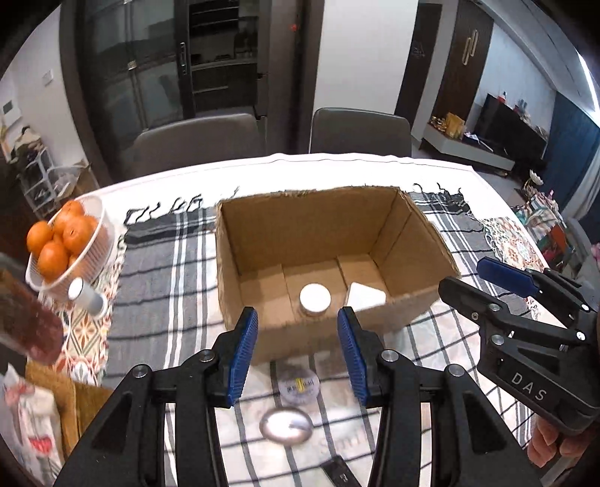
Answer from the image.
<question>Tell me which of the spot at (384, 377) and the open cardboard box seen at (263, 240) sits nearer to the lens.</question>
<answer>The spot at (384, 377) is in front.</answer>
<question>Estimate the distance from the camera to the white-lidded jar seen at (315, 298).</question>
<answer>Maybe 11.5 in.</answer>
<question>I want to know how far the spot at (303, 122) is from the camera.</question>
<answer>Close to 50.6 in.</answer>
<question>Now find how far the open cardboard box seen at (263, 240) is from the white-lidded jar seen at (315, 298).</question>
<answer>~4.0 in</answer>
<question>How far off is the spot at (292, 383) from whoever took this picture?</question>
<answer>9.7 in.</answer>
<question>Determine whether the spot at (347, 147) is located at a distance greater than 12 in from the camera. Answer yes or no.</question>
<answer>yes</answer>
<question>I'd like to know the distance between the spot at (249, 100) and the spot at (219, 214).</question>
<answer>roughly 128.1 in</answer>
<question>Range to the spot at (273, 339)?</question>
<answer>It's roughly 7.4 in from the lens.</answer>
